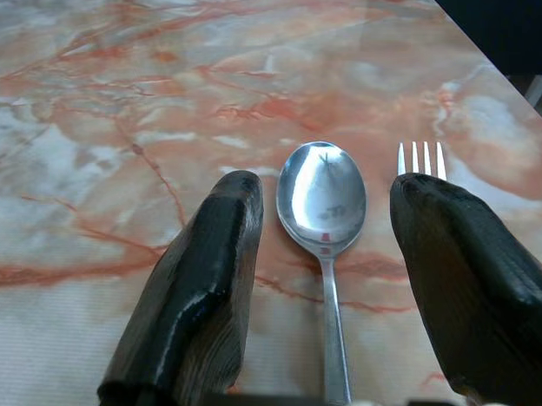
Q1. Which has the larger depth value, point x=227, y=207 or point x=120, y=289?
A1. Point x=120, y=289, by depth.

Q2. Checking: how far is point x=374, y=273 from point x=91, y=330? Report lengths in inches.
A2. Best guess: 4.4 in.

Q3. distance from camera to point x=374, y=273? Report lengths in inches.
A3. Roughly 5.6 in.

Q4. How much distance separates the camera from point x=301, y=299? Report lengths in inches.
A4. The depth is 5.3 in.

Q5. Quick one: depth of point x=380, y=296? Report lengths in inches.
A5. Point x=380, y=296 sits about 5.3 in away.

